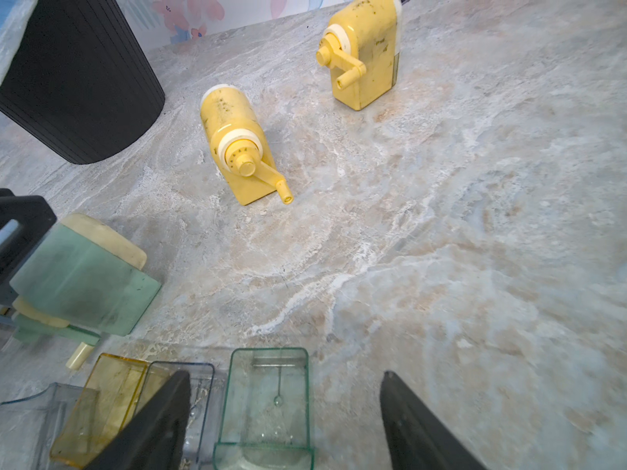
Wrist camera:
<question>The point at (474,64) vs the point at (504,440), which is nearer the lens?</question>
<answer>The point at (504,440).</answer>
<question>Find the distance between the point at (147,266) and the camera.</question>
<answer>249 mm.</answer>
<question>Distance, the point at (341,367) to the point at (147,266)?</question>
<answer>205 mm.</answer>
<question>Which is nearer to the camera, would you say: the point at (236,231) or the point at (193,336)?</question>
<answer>The point at (193,336).</answer>
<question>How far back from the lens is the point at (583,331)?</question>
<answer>173 mm.</answer>
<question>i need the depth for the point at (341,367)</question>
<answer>181 mm.</answer>
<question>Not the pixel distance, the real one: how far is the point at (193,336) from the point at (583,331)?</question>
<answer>261 mm.</answer>
